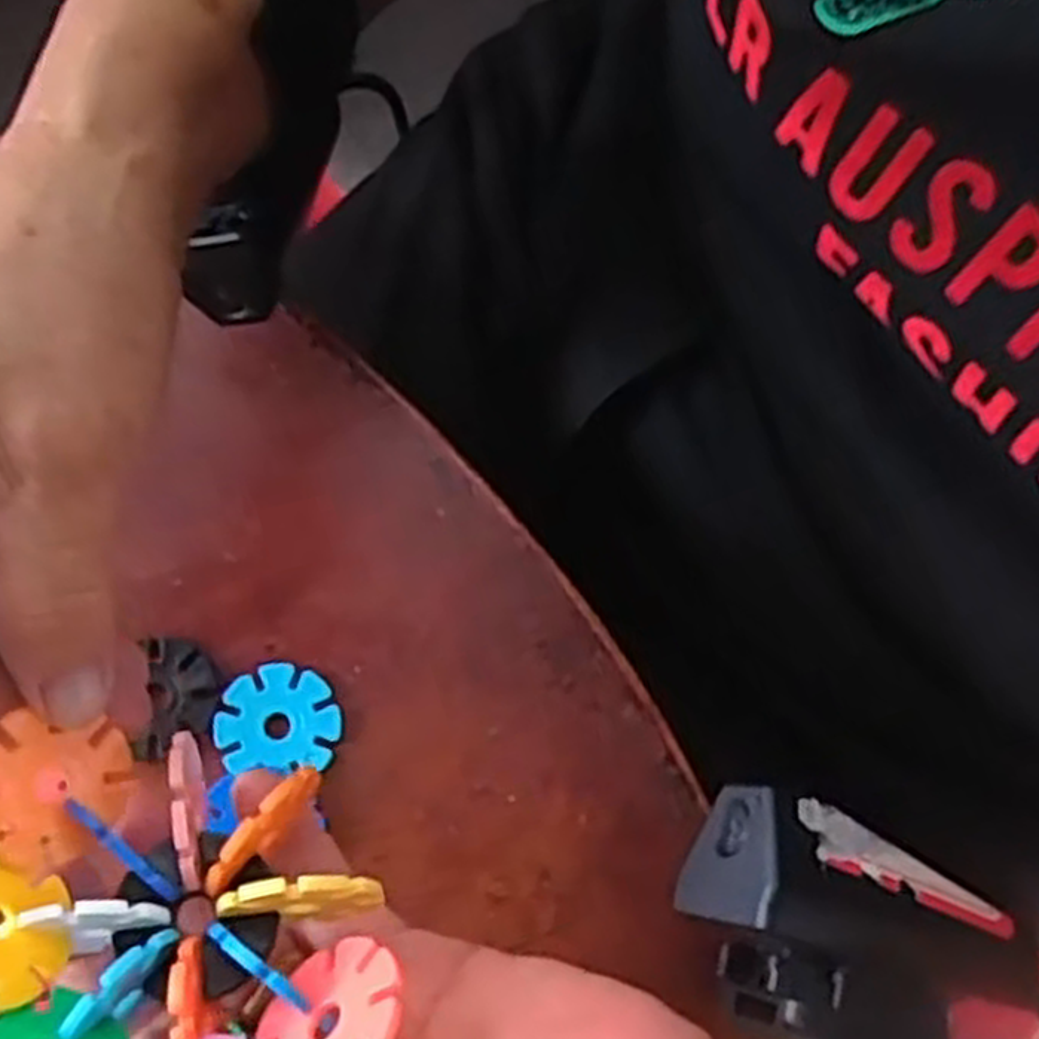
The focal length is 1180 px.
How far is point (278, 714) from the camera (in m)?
0.30
